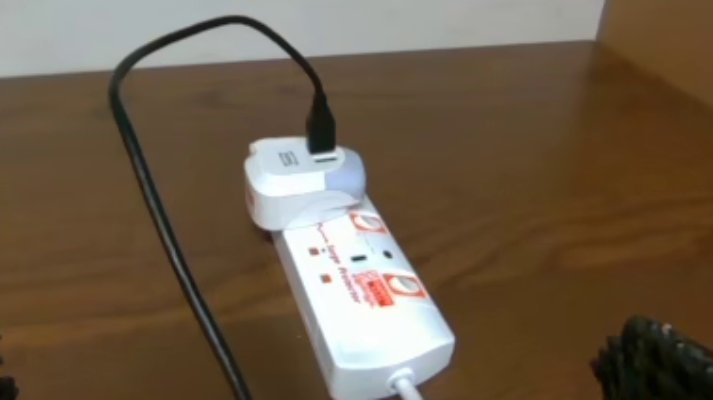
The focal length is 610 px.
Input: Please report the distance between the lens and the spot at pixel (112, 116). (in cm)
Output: around 49.8 centimetres
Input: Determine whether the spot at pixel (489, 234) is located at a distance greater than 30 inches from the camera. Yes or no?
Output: no
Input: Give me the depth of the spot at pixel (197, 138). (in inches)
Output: around 18.8 inches
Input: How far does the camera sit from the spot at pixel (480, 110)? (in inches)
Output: around 22.1 inches
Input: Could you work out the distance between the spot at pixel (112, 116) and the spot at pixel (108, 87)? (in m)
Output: around 0.059 metres
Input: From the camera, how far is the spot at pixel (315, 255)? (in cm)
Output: around 33.2 centimetres
